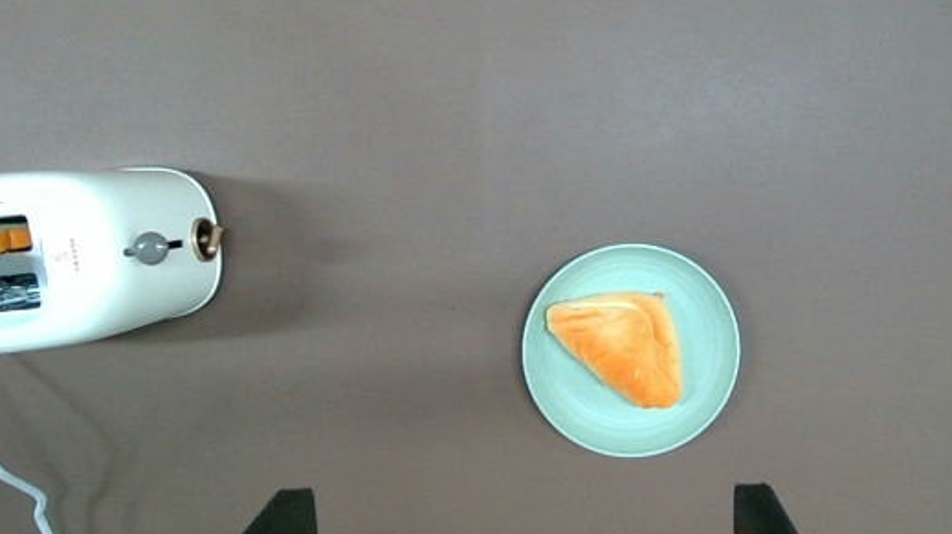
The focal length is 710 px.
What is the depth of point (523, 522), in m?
0.679
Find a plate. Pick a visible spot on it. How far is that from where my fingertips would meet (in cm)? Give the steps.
Where the fingertips would meet: pixel (532, 481), depth ~ 15.5 cm
Plate: pixel (587, 411), depth ~ 66.0 cm
Ahead = object depth - fingertip depth = 66.0 - 15.5 = 50.5 cm
Right of the fingertips ~ 2.0 cm
Down from the fingertips ~ 10.9 cm
Total distance = sqrt(ahead**2 + right**2 + down**2) = sqrt(50.5**2 + 2.0**2 + 10.9**2) = 51.7 cm
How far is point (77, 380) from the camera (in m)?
0.666
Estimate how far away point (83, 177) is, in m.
0.515
